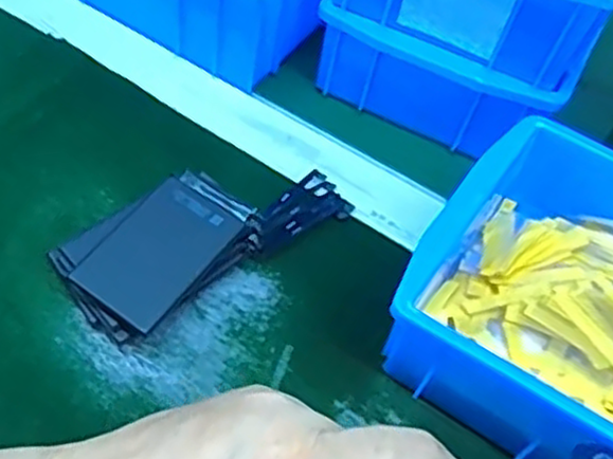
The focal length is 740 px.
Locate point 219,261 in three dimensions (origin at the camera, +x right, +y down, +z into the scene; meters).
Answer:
(-0.042, 0.016, 0.356)

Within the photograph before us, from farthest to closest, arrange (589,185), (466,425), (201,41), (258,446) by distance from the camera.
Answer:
1. (201,41)
2. (589,185)
3. (466,425)
4. (258,446)

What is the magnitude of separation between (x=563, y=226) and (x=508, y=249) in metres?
0.03

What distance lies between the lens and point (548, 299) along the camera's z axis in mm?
352

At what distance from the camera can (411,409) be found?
347 mm

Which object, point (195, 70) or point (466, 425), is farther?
point (195, 70)

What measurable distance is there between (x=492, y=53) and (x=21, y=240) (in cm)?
25.1

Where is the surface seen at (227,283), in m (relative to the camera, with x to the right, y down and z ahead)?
(-0.040, 0.027, 0.368)

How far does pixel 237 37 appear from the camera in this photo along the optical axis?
42.4 cm

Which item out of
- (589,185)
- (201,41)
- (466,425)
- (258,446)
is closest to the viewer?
(258,446)

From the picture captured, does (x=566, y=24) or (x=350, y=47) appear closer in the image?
(x=566, y=24)

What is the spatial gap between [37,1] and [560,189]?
0.35 meters

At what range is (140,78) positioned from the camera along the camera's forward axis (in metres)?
0.45

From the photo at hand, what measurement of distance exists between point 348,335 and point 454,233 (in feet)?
0.24

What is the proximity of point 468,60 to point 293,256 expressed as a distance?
0.427ft

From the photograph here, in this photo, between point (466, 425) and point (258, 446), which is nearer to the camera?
point (258, 446)

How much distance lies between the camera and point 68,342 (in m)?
0.34

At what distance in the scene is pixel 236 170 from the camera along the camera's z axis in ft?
1.36

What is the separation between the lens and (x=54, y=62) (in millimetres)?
443

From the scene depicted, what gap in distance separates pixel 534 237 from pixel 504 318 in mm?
46

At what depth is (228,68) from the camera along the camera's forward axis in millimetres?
443

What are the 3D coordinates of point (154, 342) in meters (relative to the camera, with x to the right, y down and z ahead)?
(-0.072, 0.053, 0.343)

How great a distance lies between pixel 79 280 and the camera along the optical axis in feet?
1.07
